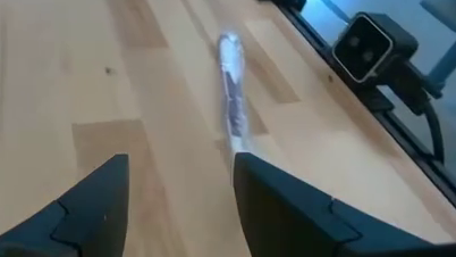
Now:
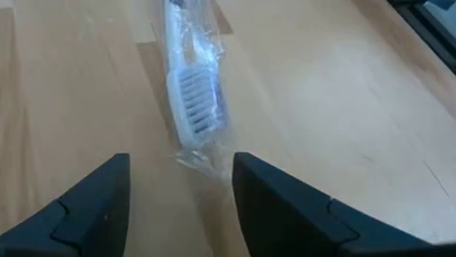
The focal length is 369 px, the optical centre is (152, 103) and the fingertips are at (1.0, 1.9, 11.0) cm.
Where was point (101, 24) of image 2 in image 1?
[192, 128]
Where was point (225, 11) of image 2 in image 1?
[263, 119]
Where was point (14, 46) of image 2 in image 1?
[147, 142]
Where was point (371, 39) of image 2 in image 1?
[357, 135]
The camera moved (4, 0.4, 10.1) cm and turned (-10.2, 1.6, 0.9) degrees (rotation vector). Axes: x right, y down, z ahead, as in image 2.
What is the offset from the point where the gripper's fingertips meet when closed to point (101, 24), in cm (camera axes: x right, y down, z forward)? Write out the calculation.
Match in image 1: (192, 128)
Lens distortion: small
Corrected for the turn = (192, 128) rotated by (10.2, -1.6, -0.9) degrees = (182, 62)
Disparity in x = 182 − 101 = 81 px
Pixels from centre = 182 − 152 = 30 px
Depth = (focal length × move right − pixels from centre × move ahead) / disparity = (369 × 4 − 30 × 10.1) / 81 = (1476 − 303) / 81 = 1173 / 81 = 14.5 cm
Right of the camera = (x − centre x) × depth / focal length = (101 − 152) × 14.5 / 369 = -2.0 cm
Down from the camera = (y − centre y) × depth / focal length = (24 − 103) × 14.5 / 369 = -3.1 cm
Offset = (right, down, depth) − fingertips = (-2.0, -3.1, 14.5) − (1.0, 1.9, 11.0) = (-3.0, -5.0, 3.5) cm
Between the fingers? no
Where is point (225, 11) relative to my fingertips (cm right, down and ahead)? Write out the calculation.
Match in image 1: (263, 119)
Lens distortion: small
Corrected for the turn = (263, 119) rotated by (10.2, -1.6, -0.9) degrees = (252, 51)
Disparity in y = 51 − 11 = 40 px
Pixels from centre = 51 − 103 = -52 px
Depth = (focal length × move down − pixels from centre × move ahead) / disparity = (369 × 0.4 − (-52) × 10.1) / 40 = (147.6 − (-525.2)) / 40 = 672.8 / 40 = 16.8 cm
Right of the camera = (x − centre x) × depth / focal length = (225 − 152) × 16.8 / 369 = 3.3 cm
Down from the camera = (y − centre y) × depth / focal length = (11 − 103) × 16.8 / 369 = -4.2 cm
Offset = (right, down, depth) − fingertips = (3.3, -4.2, 16.8) − (1.0, 1.9, 11.0) = (2.3, -6.1, 5.8) cm
Between the fingers? no
